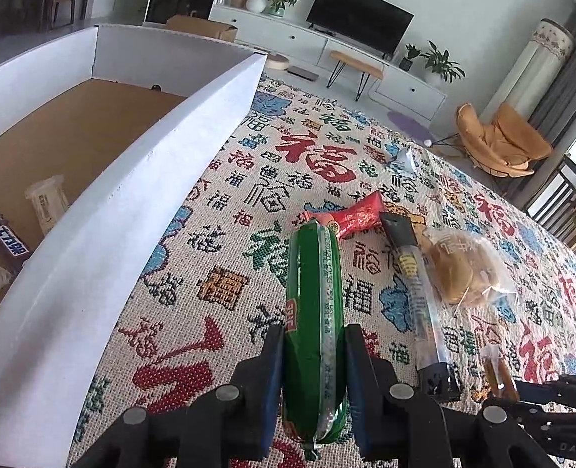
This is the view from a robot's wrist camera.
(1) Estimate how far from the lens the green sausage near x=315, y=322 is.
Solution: 10.5 centimeters
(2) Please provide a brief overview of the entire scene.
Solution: A robotic gripper is positioned around a long green object above a decorated surface, where several packaged items are scattered. An open container with white outer sides stands on the left and holds a few items. In the background, there are white cabinets, potted plants, a dark screen and a tan chair.
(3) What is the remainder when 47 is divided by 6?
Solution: The remainder is 5.
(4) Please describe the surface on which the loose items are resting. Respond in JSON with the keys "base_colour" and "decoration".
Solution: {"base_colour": "off-white", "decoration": "multicoloured motifs"}
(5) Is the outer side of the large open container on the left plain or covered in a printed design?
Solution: The outer side of the container is plain white.
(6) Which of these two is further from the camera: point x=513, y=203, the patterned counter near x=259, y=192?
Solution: Point x=513, y=203
